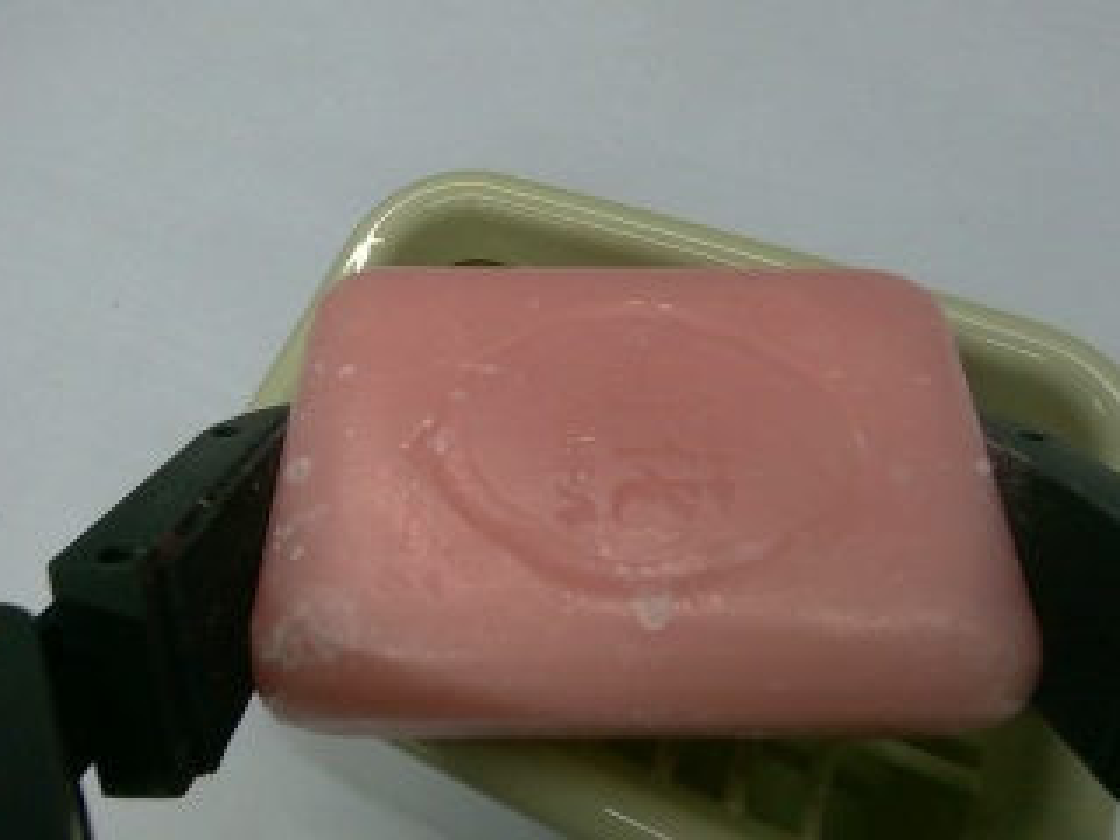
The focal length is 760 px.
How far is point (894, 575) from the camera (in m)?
0.069
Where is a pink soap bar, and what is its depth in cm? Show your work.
Pixel: (638, 523)
Edges: (278, 502), (999, 502)
Span in the image = 999 - 278 = 721 px
True span ≈ 7.1 cm
Depth = focal length * true span / span in the image = 760 * 7.1 / 721 = 7.5 cm
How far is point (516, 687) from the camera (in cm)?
6.7
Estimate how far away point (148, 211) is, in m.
0.176
